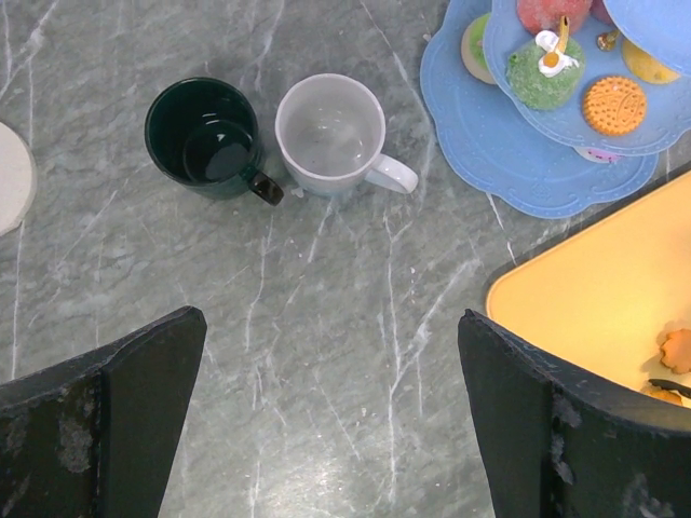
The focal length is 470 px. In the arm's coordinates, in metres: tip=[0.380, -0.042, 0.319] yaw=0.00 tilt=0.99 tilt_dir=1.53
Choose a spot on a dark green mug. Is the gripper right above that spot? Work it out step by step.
Dark green mug: at (204, 145)
Spot straight below the gripper: (321, 311)
Error right in the image ≈ -0.114 m
Error up in the image ≈ 0.156 m
Image right, in the arm's axes = (cos(yaw), sin(yaw)) = (cos(0.00), sin(0.00)) = (1.000, 0.000)
Image up, in the arm's axes = (-sin(yaw), cos(yaw)) = (0.000, 1.000)
Move = error right × image right + error up × image up = -0.114 × (1.000, 0.000) + 0.156 × (0.000, 1.000) = (-0.114, 0.156) m
Target = tip + move = (0.380, -0.042) + (-0.114, 0.156) = (0.266, 0.114) m
Length of the move = √((-0.114)² + 0.156²) = 0.193 m
Lined up (within 0.02 m)? 0.193 ≥ 0.02, so no
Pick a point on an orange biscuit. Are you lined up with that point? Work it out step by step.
Orange biscuit: at (613, 97)
Spot straight below the gripper: (321, 311)
Error right in the image ≈ 0.224 m
Error up in the image ≈ 0.168 m
Image right, in the arm's axes = (cos(yaw), sin(yaw)) = (cos(0.00), sin(0.00)) = (1.000, 0.000)
Image up, in the arm's axes = (-sin(yaw), cos(yaw)) = (0.000, 1.000)
Move = error right × image right + error up × image up = 0.224 × (1.000, 0.000) + 0.168 × (0.000, 1.000) = (0.224, 0.168) m
Target = tip + move = (0.380, -0.042) + (0.224, 0.168) = (0.604, 0.126) m
Length of the move = √(0.224² + 0.168²) = 0.280 m
Lined up (within 0.02 m)? 0.280 ≥ 0.02, so no
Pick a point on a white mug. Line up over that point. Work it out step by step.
White mug: at (330, 124)
Spot straight below the gripper: (321, 311)
Error right in the image ≈ 0.005 m
Error up in the image ≈ 0.174 m
Image right, in the arm's axes = (cos(yaw), sin(yaw)) = (cos(0.00), sin(0.00)) = (1.000, 0.000)
Image up, in the arm's axes = (-sin(yaw), cos(yaw)) = (0.000, 1.000)
Move = error right × image right + error up × image up = 0.005 × (1.000, 0.000) + 0.174 × (0.000, 1.000) = (0.005, 0.174) m
Target = tip + move = (0.380, -0.042) + (0.005, 0.174) = (0.385, 0.132) m
Length of the move = √(0.005² + 0.174²) = 0.174 m
Lined up before moving (within 0.02 m)? 0.174 ≥ 0.02, so no
